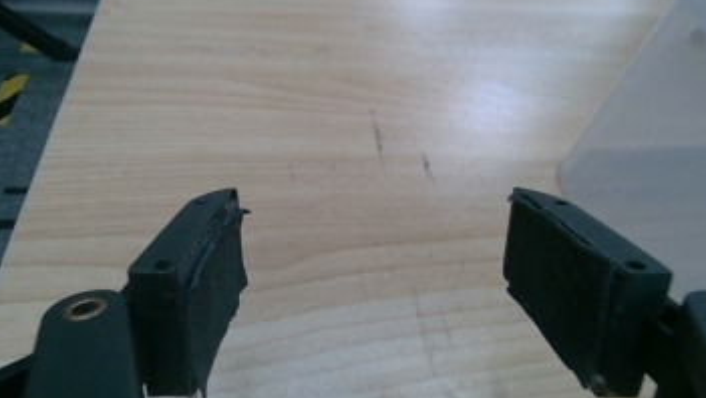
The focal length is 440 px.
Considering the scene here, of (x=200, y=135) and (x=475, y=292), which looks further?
(x=200, y=135)

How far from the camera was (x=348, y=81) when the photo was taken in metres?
0.24

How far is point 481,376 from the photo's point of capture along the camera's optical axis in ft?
0.49

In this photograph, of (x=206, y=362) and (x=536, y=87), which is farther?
(x=536, y=87)

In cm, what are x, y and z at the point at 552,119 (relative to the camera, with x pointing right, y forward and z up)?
(10.9, 24.6, 4.4)

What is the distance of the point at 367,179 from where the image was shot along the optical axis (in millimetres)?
197

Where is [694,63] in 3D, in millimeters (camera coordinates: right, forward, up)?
(113, 150, 45)

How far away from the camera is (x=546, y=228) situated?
0.09m

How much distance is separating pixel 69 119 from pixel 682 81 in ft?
0.81

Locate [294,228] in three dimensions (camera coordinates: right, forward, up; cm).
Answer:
(-2.4, 17.5, -1.2)

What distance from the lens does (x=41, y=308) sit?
139mm

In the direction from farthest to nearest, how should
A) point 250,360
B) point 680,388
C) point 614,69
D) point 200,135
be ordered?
point 614,69
point 200,135
point 250,360
point 680,388

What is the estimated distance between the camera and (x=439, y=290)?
168mm

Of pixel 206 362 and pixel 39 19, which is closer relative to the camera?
pixel 206 362

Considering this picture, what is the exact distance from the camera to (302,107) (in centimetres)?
22.0

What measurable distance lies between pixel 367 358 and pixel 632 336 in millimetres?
90

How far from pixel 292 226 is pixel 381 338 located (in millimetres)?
56

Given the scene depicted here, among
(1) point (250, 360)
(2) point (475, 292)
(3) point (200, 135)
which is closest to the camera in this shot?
(1) point (250, 360)

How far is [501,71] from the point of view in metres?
0.27

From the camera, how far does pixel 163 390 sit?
0.226 feet

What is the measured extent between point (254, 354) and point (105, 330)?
0.295 feet

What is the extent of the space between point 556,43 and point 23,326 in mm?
331
